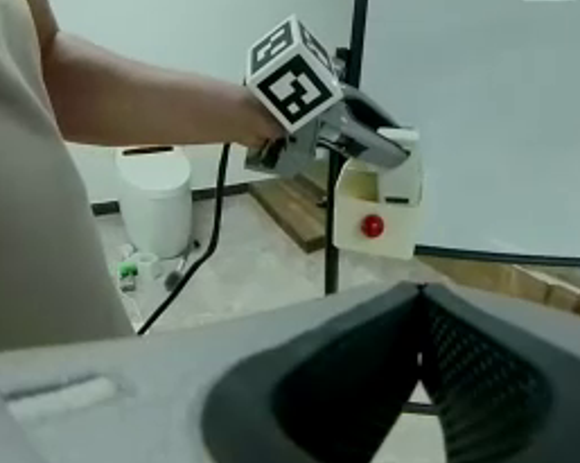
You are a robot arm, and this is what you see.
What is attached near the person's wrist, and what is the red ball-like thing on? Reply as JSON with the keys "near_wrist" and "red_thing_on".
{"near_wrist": "a cube with black-and-white square markers", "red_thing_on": "the front of the off-white holder"}
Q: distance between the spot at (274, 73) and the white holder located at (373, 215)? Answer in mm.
Roughly 241 millimeters in a straight line.
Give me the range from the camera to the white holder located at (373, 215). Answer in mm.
I'd say 451 millimeters.
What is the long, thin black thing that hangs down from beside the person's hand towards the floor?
It looks like a black cable.
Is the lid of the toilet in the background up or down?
The toilet's lid is down.
